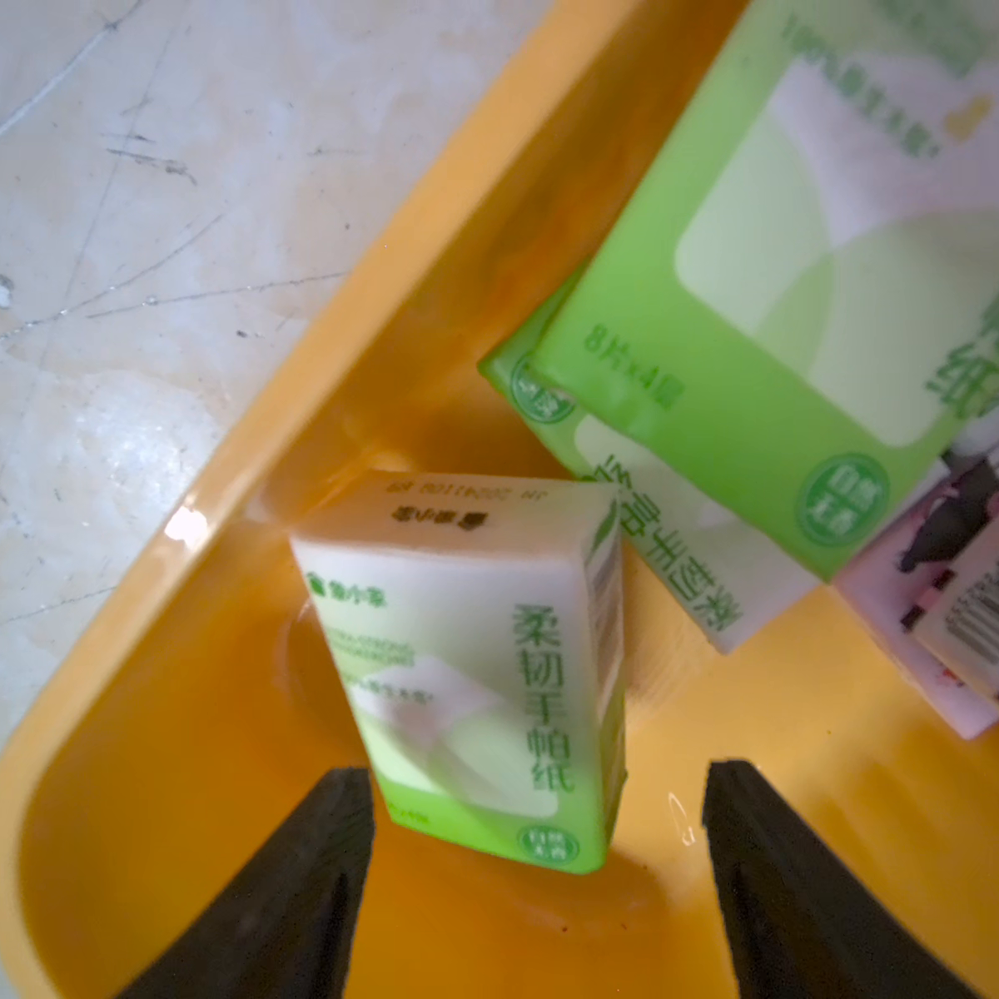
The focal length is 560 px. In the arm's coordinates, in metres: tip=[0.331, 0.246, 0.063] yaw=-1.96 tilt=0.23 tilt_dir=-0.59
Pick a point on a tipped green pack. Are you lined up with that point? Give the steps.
Tipped green pack: at (489, 684)
Going straight down, the gripper lands at: (531, 787)
Error right in the image ≈ -0.006 m
Error up in the image ≈ 0.021 m
Image right, in the arm's axes = (cos(yaw), sin(yaw)) = (cos(-1.96), sin(-1.96)) = (-0.379, -0.925)
Image up, in the arm's axes = (-sin(yaw), cos(yaw)) = (0.925, -0.379)
Move = error right · image right + error up · image up = -0.006 · (-0.379, -0.925) + 0.021 · (0.925, -0.379) = (0.022, -0.002) m
New position = tip + move = (0.331, 0.246) + (0.022, -0.002) = (0.353, 0.244) m
Distance to move = √(0.022² + (-0.002)²) = 0.022 m
Lined up (within 0.02 m)? 0.022 ≥ 0.02, so no
